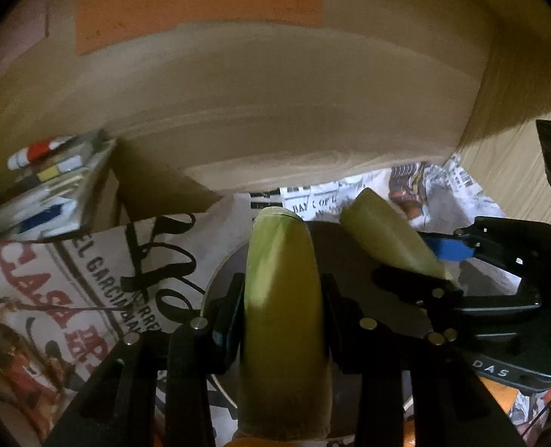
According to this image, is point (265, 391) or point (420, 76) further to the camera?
point (420, 76)

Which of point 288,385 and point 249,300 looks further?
point 249,300

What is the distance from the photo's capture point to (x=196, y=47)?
0.131 metres

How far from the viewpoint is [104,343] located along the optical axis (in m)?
0.139

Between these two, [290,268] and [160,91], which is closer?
[290,268]

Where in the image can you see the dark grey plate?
(352, 271)

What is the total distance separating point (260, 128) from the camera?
0.669 ft

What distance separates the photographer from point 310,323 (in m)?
0.081

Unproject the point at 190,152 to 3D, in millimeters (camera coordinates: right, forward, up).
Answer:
(-79, 198, 66)

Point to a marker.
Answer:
[49,173]

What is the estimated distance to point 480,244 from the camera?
109 mm

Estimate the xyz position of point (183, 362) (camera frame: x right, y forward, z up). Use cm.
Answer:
(-2.8, 5.7, -4.2)

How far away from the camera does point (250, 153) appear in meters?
0.221

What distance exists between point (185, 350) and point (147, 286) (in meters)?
0.123

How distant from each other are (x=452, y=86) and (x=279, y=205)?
0.998 ft

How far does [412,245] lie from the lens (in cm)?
12.1

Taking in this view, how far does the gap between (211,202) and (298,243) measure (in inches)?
6.46

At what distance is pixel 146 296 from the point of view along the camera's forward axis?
0.538 ft

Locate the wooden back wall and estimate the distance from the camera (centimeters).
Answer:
(284,109), 19.7 centimeters

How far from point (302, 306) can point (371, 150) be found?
0.808 feet
